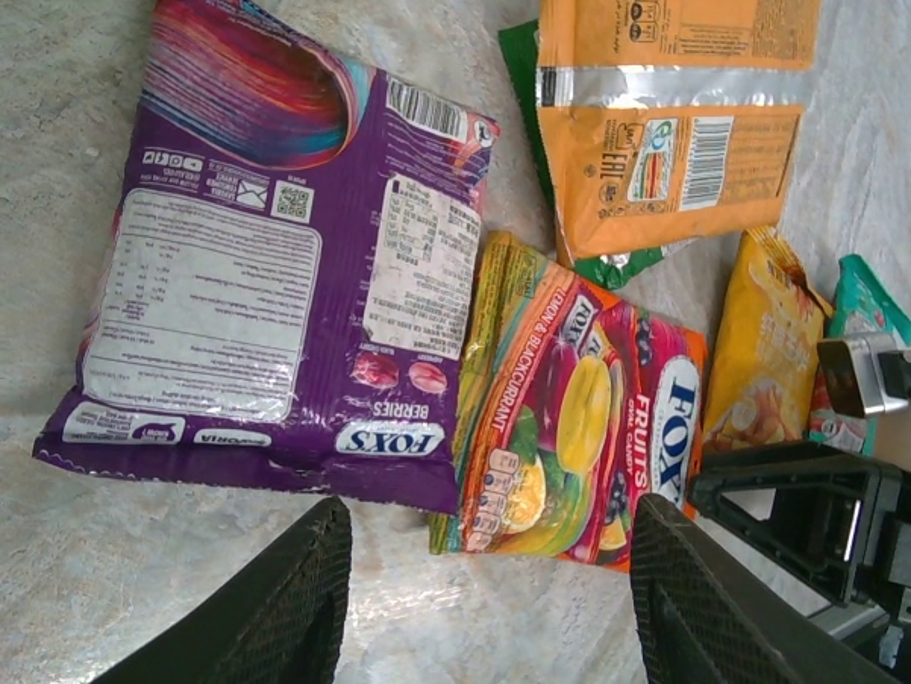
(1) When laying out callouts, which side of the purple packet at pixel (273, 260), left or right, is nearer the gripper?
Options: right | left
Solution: right
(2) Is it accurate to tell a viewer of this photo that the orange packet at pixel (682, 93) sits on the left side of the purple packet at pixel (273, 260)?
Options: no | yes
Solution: no
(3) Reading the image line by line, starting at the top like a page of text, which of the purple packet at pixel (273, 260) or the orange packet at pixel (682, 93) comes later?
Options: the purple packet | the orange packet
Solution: the purple packet
